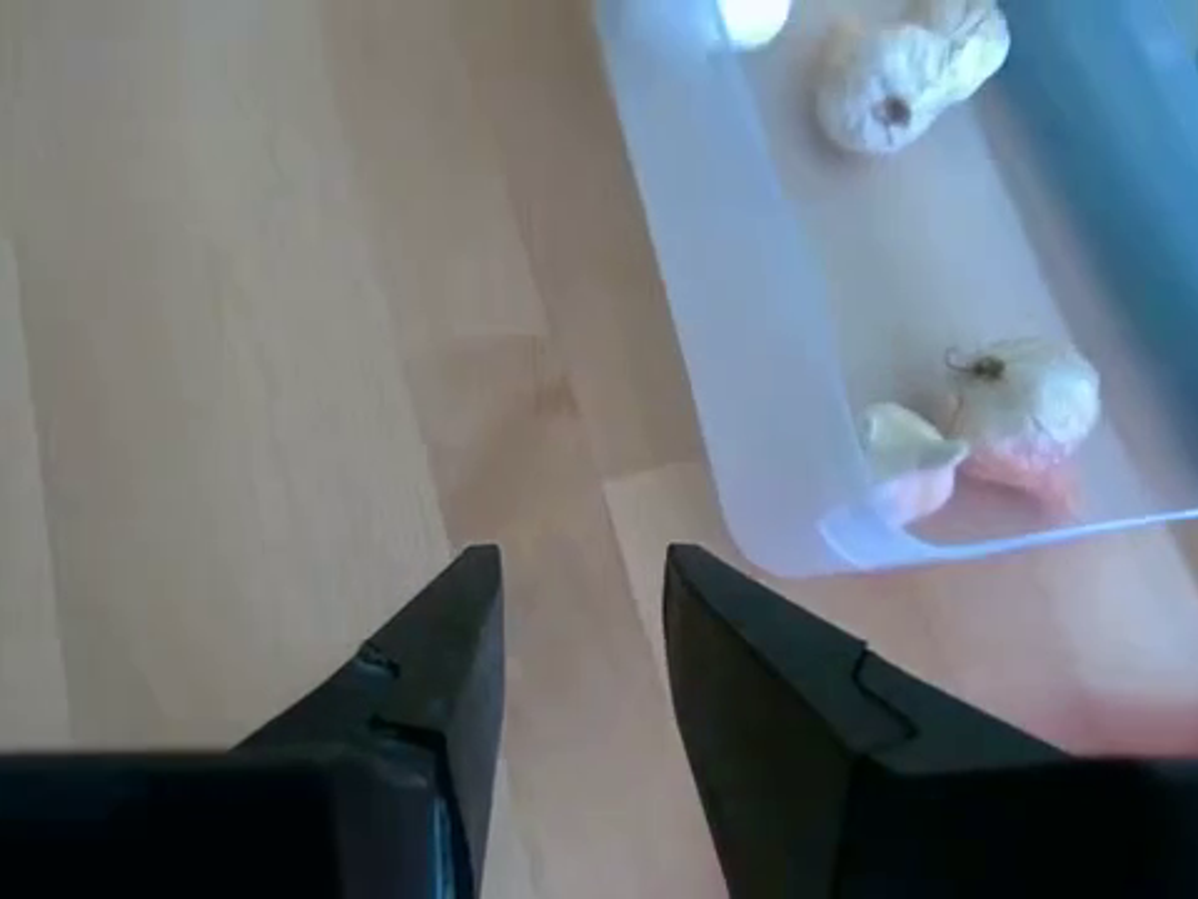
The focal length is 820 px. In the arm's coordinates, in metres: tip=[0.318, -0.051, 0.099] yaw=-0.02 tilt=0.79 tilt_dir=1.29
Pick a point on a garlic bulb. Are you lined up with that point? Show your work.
Garlic bulb: pixel (1024, 415)
Spot straight below the gripper: (445, 683)
Gap right in the picture: about 0.166 m
Gap up in the picture: about 0.078 m
Picture right, in the arm's axes = (cos(yaw), sin(yaw)) = (cos(-0.02), sin(-0.02)) = (1.000, -0.020)
Picture up, in the arm's axes = (-sin(yaw), cos(yaw)) = (0.020, 1.000)
Move = gap right * picture right + gap up * picture up = 0.166 * (1.000, -0.020) + 0.078 * (0.020, 1.000) = (0.168, 0.075) m
Goal = tip + move = (0.318, -0.051) + (0.168, 0.075) = (0.486, 0.024) m
Distance to move = sqrt(0.168^2 + 0.075^2) = 0.184 m
Lined up (within 0.02 m)? 0.184 >= 0.02, so no
